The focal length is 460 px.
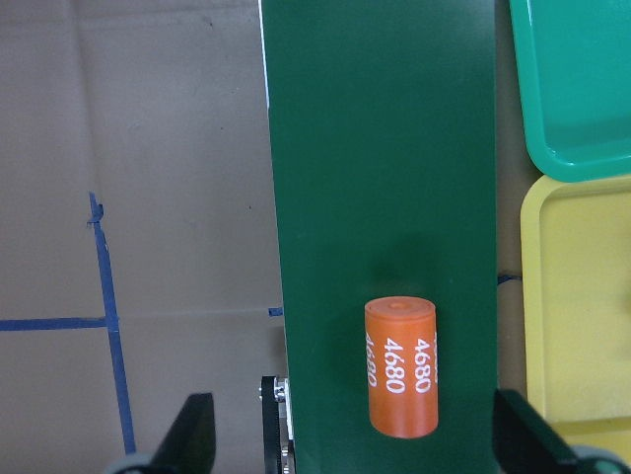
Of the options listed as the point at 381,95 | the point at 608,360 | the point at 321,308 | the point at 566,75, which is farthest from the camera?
the point at 608,360

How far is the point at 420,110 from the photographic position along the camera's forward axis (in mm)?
295

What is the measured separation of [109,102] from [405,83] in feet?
0.782

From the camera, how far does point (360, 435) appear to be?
1.081ft

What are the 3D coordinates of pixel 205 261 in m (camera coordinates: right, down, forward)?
(-0.098, 0.023, 0.387)

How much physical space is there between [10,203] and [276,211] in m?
0.246

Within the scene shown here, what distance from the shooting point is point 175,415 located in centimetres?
41.0

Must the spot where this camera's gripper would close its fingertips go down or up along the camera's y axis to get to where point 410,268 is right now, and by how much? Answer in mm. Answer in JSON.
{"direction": "up", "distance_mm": 37}

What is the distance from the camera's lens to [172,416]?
410 millimetres

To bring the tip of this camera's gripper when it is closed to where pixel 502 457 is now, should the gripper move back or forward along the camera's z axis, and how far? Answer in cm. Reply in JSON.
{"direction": "back", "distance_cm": 2.1}

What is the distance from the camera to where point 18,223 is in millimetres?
386

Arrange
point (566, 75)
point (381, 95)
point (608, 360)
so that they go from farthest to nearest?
point (608, 360) → point (566, 75) → point (381, 95)

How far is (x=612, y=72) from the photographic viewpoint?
35.6 centimetres

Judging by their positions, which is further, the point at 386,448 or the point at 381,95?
the point at 386,448

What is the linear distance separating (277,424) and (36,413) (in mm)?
237

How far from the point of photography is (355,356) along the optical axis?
0.321 metres

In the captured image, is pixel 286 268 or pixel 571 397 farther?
pixel 571 397

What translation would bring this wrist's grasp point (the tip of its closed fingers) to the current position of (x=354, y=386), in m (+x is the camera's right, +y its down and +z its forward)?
(0.013, 0.048, 0.165)

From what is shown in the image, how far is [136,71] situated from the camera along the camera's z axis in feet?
1.197

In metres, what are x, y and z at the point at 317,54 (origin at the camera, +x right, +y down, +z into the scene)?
(-0.002, -0.114, 0.290)

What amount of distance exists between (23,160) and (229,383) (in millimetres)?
257

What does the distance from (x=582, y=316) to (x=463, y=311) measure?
143 mm

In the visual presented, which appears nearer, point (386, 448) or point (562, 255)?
point (386, 448)

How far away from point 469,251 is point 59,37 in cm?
35.7

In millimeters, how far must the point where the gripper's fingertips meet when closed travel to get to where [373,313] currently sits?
127

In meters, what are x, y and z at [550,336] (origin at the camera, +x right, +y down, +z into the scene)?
(0.196, 0.087, 0.389)

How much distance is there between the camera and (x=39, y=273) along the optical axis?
39.2 centimetres
